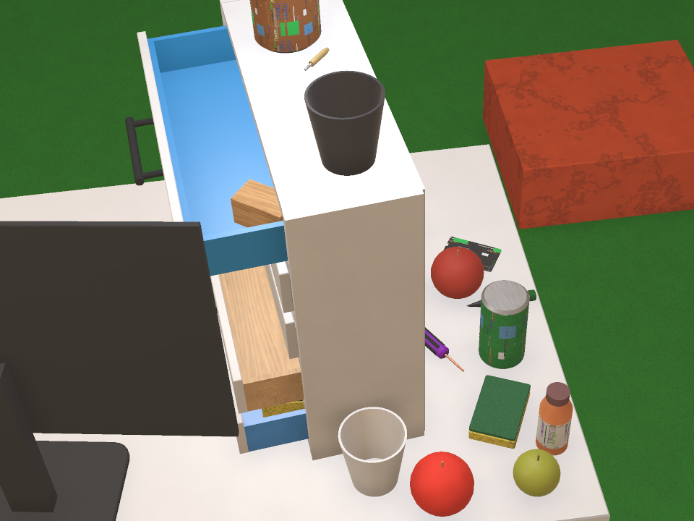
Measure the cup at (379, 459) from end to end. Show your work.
Actual size: about 11.2 cm
Endpoints: (363, 408), (390, 490)
Apparent size = sqrt((390 - 363)^2 + (490 - 408)^2) = 86 px
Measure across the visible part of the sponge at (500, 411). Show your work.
Actual size: about 6.4 cm
Endpoints: (476, 405), (522, 418)
Apparent size = sqrt((522 - 476)^2 + (418 - 405)^2) = 48 px
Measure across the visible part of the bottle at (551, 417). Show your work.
Actual size: about 4.1 cm
Endpoints: (539, 416), (570, 420)
Apparent size = sqrt((570 - 539)^2 + (420 - 416)^2) = 31 px
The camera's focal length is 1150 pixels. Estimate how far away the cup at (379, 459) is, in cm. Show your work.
Distance from the camera = focal length * actual size / apparent size = 1150 * 11.2 / 86 = 149.8 cm
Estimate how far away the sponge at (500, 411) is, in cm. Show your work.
Distance from the camera = focal length * actual size / apparent size = 1150 * 6.4 / 48 = 153.3 cm
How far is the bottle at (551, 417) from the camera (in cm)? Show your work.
Distance from the camera = focal length * actual size / apparent size = 1150 * 4.1 / 31 = 152.1 cm
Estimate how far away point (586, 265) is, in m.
2.923
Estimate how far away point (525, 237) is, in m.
3.005
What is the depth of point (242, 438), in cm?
152.7
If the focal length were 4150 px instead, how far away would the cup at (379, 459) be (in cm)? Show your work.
Distance from the camera = focal length * actual size / apparent size = 4150 * 11.2 / 86 = 540.5 cm
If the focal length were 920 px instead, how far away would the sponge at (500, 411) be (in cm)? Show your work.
Distance from the camera = focal length * actual size / apparent size = 920 * 6.4 / 48 = 122.7 cm
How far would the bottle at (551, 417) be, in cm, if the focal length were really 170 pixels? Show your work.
Distance from the camera = focal length * actual size / apparent size = 170 * 4.1 / 31 = 22.5 cm
